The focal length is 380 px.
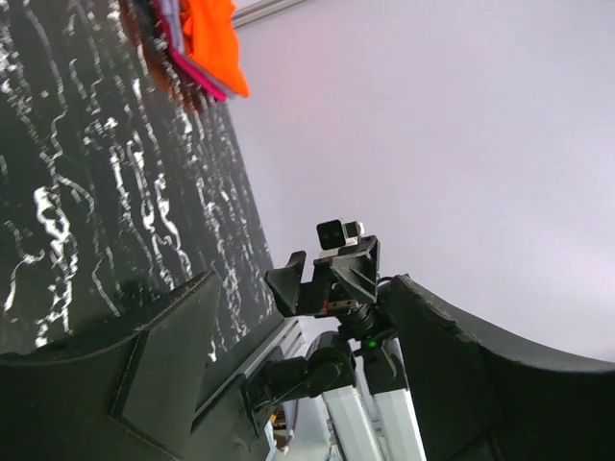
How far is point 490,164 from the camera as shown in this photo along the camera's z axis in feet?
2.695

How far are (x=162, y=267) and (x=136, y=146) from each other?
144mm

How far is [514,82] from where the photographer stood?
31.75 inches

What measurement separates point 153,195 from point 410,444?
0.502 meters

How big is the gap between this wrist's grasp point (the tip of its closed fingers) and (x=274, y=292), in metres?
0.315

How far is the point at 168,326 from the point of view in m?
0.096

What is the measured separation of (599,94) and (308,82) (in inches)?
24.55

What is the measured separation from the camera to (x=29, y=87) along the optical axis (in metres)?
0.298

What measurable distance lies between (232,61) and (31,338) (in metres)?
0.592

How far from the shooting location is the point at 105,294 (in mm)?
315

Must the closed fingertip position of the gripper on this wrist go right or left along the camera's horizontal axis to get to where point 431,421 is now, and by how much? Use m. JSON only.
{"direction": "right", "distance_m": 0.035}

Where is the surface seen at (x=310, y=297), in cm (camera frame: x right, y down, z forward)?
(0.3, 8.2, 48.8)

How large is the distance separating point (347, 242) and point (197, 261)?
0.207 metres

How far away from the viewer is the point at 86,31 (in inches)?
15.59

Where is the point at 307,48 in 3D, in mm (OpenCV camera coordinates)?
(-2, -444, 890)

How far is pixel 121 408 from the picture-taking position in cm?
7.3

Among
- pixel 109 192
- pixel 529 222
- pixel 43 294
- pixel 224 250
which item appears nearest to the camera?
pixel 43 294

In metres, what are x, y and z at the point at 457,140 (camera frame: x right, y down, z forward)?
(0.333, -0.209, 0.834)

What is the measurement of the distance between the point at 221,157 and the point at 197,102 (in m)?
0.106

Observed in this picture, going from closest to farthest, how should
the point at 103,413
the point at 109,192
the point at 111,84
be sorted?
1. the point at 103,413
2. the point at 109,192
3. the point at 111,84

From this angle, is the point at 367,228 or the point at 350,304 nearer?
the point at 350,304

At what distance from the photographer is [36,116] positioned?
29.7 cm

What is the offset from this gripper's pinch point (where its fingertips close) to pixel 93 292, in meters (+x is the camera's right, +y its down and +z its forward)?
(-0.174, 0.028, 0.154)

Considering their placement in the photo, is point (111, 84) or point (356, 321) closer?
point (111, 84)

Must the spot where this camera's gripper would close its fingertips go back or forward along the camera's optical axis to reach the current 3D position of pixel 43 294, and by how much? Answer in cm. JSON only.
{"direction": "forward", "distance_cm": 10.9}

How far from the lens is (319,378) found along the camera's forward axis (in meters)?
0.535
